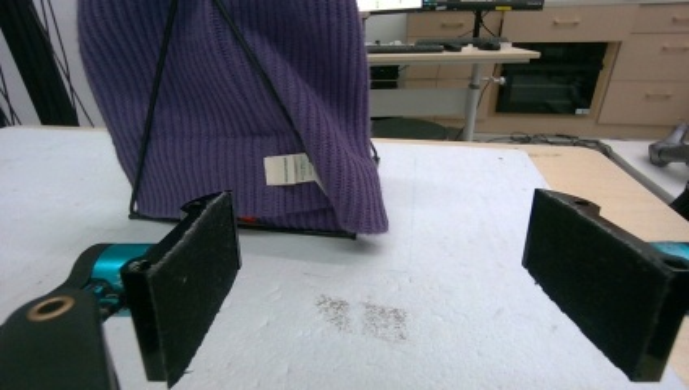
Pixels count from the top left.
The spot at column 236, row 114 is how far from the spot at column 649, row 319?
9.3 inches.
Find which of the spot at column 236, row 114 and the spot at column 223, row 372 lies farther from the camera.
The spot at column 236, row 114.
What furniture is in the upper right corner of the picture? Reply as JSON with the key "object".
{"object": "light wooden drawers"}
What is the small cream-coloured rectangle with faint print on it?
It is a label attached to the purple knitted fabric.
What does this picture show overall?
A purple ribbed knit item rests on thin black rods on a white tabletop, with black gripper jaws in the foreground and desks and cabinets behind.
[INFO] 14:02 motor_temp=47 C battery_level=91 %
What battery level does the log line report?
91 %
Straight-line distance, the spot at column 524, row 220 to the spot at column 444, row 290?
4.5 inches.
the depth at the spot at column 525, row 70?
93.7 inches.
